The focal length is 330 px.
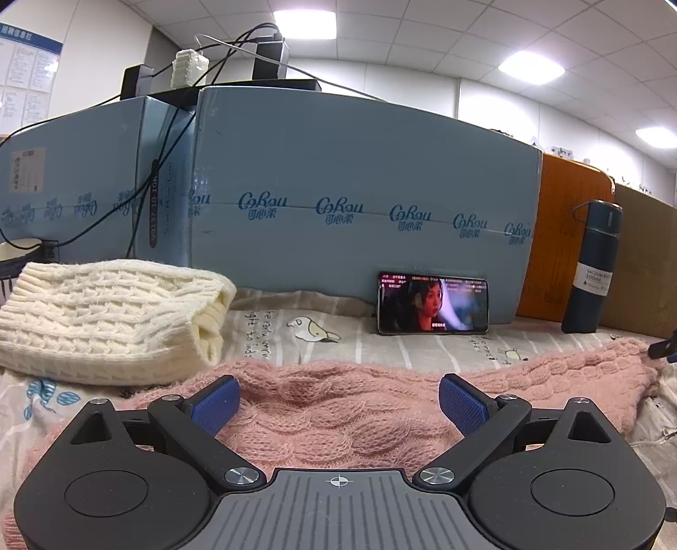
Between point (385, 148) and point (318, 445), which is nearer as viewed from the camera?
point (318, 445)

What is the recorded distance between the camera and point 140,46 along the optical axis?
2.236m

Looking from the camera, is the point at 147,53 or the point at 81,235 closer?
the point at 81,235

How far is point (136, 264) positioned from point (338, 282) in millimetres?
229

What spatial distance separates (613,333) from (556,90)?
4.112 metres

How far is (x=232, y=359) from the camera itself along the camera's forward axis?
0.276 metres

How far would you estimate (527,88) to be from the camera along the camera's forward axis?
323.6cm

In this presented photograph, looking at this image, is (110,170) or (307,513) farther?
(110,170)

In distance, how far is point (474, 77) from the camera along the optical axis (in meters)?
3.399

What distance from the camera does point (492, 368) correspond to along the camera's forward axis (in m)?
0.291

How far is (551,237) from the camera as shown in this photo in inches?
18.90

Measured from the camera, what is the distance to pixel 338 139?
0.356 meters

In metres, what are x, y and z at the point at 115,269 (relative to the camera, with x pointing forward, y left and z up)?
(0.259, 0.208, 0.008)

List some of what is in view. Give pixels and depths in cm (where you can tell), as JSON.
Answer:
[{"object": "printed sheet", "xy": [383, 342], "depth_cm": 34.1}, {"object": "cream cable-knit sweater", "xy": [107, 320]}, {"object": "pale blue box", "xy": [362, 169], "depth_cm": 37.0}, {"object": "phone", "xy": [432, 309], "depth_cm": 40.3}, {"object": "striped bowl", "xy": [9, 258]}, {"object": "pink sweater", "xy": [339, 419], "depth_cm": 17.0}]

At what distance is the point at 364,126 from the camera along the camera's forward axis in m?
0.358

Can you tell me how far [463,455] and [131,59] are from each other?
359.0cm

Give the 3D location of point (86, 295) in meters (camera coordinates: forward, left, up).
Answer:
(0.234, 0.225, -0.014)

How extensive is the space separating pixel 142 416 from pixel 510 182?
47.7 cm
